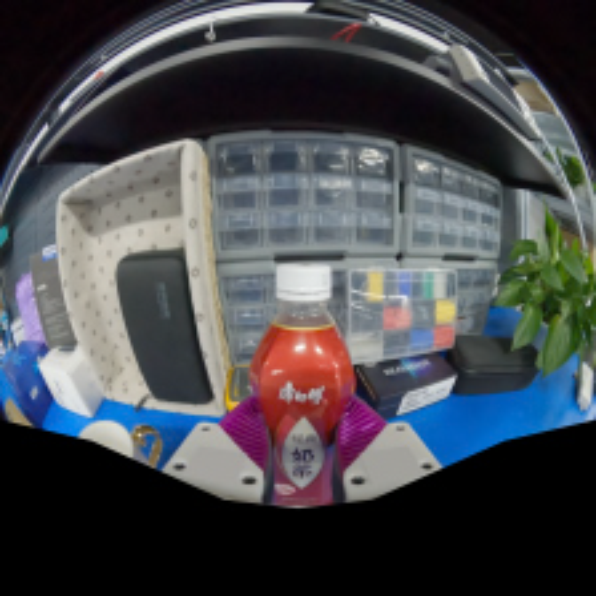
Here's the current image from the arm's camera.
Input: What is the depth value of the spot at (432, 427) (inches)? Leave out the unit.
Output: 9.7
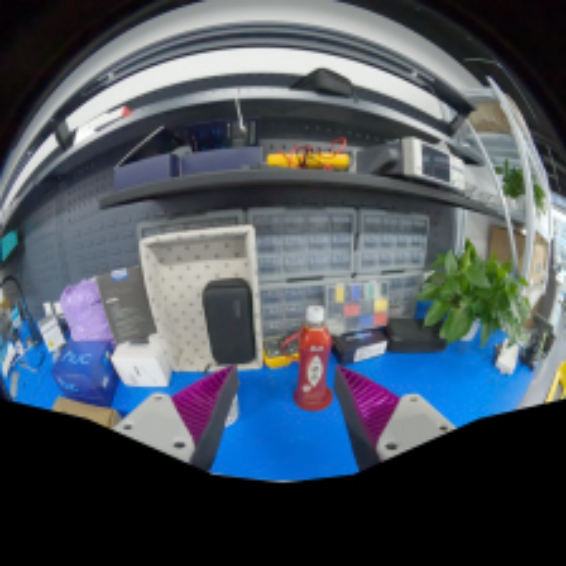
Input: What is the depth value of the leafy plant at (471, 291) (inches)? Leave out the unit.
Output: 18.0
